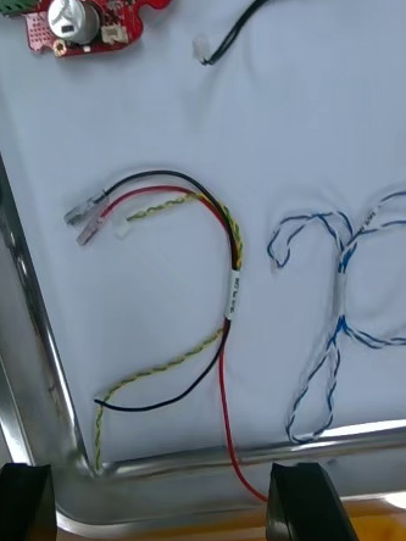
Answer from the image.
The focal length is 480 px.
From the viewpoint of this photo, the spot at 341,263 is 22 centimetres away.
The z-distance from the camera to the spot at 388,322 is 23 centimetres.
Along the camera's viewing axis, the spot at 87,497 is 25 centimetres out.
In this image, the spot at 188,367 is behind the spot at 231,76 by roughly 4 centimetres.
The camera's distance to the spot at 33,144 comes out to 21 centimetres.
